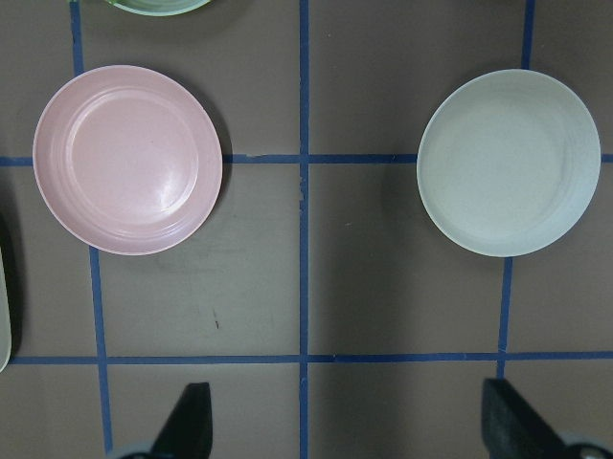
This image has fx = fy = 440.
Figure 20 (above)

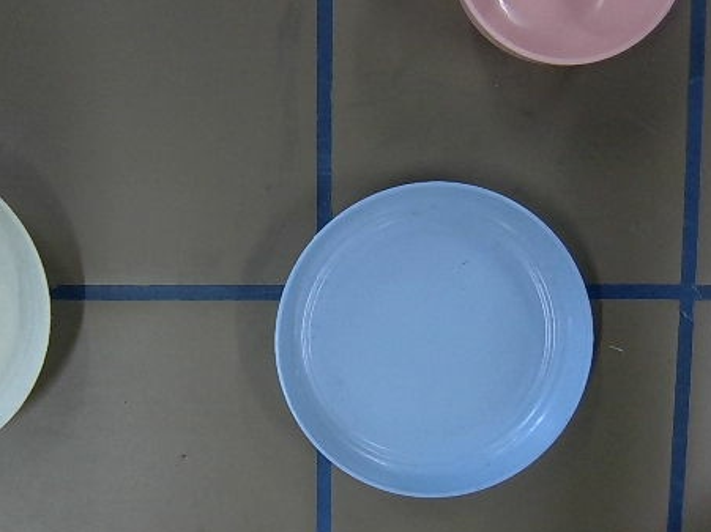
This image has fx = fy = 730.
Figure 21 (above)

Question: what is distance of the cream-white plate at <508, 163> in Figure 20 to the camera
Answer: 49.9 cm

